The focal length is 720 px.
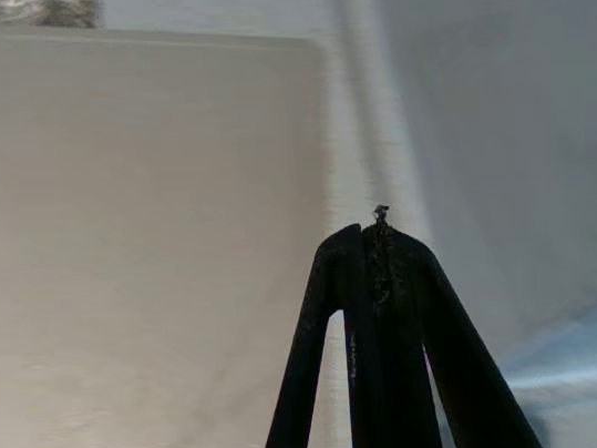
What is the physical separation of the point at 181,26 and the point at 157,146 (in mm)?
94

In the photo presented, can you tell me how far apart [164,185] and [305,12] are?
0.525 feet

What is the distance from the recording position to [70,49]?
1.565ft

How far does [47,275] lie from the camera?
16.46 inches

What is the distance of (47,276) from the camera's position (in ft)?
1.372

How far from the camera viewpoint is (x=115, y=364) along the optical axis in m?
0.402

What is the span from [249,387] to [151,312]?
0.073 meters

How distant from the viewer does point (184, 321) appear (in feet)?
1.357

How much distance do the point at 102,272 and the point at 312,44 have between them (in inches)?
8.16

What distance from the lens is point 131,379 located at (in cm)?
39.9

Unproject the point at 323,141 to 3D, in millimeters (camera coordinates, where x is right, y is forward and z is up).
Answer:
(15, 465, 52)

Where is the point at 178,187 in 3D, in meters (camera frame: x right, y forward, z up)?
(-0.076, 0.445, 0.021)

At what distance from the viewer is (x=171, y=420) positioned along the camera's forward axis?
15.44 inches

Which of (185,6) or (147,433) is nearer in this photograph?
(147,433)

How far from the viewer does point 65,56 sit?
475 millimetres

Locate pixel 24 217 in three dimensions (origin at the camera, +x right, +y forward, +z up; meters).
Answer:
(-0.167, 0.431, 0.003)

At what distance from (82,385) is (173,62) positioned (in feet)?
0.714

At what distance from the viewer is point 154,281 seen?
1.384ft
